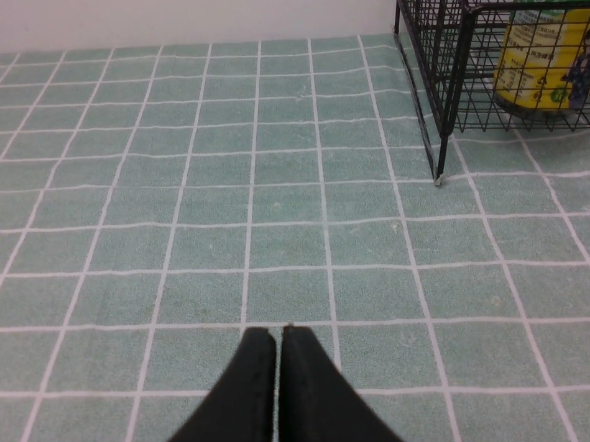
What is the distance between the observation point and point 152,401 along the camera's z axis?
26.2 centimetres

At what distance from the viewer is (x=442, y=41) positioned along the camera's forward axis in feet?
1.34

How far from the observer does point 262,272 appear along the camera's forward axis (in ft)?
1.06

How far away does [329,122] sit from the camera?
17.48 inches

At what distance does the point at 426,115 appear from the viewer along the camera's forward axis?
44.7cm

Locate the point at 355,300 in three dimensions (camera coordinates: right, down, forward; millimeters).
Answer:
(33, 44, 307)

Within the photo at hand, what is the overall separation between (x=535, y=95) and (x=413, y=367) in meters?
0.23

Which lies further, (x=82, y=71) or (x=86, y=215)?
(x=82, y=71)

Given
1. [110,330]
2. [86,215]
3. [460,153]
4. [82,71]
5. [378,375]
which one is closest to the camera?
[378,375]

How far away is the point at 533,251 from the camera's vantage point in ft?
1.10

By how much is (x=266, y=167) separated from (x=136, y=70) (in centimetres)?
20.1

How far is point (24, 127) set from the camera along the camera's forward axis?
0.45m

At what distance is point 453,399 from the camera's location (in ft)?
0.86

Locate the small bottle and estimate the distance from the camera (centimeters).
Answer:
(548, 67), 38.4 centimeters

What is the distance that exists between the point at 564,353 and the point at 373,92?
10.63 inches

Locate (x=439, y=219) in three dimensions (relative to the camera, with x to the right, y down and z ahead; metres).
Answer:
(0.090, -0.001, 0.356)

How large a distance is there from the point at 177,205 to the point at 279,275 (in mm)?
94

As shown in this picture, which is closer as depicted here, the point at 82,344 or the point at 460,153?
the point at 82,344
